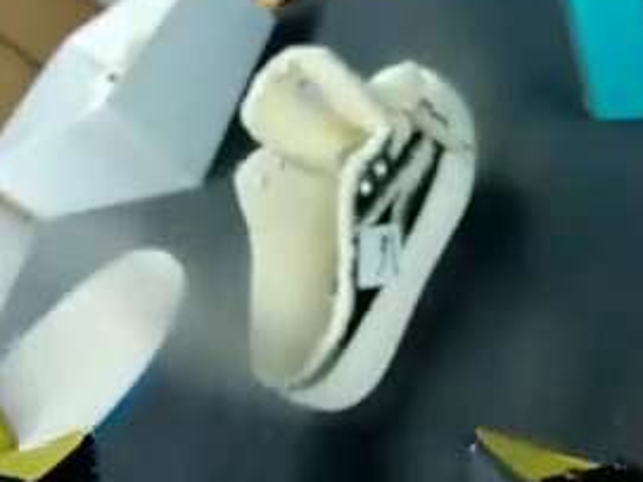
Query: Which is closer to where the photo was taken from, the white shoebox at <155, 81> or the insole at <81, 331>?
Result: the insole
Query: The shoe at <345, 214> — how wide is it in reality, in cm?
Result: around 13.3 centimetres
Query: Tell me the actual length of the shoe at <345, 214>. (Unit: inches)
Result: around 7.8 inches
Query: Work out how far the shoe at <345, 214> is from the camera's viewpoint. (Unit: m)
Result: around 0.263 metres
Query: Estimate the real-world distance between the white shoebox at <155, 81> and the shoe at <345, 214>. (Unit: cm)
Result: around 31.4 centimetres
